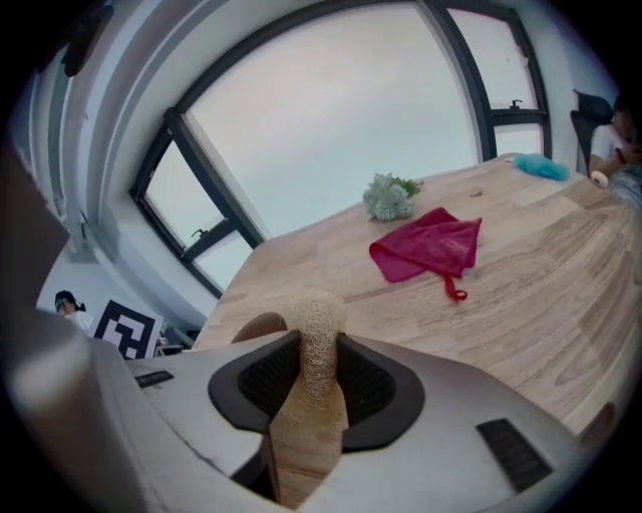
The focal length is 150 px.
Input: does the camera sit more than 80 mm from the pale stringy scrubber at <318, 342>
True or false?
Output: true
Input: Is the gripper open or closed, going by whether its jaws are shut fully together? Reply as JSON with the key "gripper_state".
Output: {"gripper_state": "open"}
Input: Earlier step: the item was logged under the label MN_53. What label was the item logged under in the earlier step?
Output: The item was logged under the label MN_53.
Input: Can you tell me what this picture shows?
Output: A fisheye view from a gripper with black-padded jaws around a beige fibrous item, above a wooden table with a few colourful items on it, in a room with large windows and people at the edges.
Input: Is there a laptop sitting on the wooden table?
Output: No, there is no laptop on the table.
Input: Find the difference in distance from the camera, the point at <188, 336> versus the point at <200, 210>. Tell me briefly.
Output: Estimated 627 mm.
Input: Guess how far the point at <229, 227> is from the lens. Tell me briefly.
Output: It's 939 mm away.
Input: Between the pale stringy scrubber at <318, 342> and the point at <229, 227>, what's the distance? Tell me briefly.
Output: Roughly 1081 mm.
